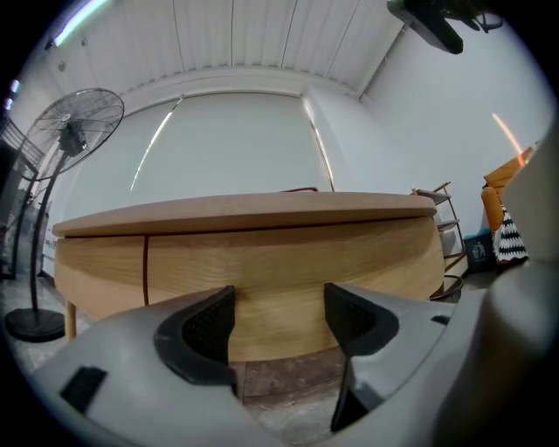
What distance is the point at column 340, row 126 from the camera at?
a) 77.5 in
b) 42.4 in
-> b
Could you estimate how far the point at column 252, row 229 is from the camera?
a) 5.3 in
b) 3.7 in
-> b
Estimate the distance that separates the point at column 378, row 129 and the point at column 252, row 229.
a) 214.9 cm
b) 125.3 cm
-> a
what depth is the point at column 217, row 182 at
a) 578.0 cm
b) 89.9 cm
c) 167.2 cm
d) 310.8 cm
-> b
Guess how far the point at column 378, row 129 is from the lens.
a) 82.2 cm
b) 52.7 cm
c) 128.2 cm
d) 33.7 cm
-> c
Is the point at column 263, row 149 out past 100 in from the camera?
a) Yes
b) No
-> b
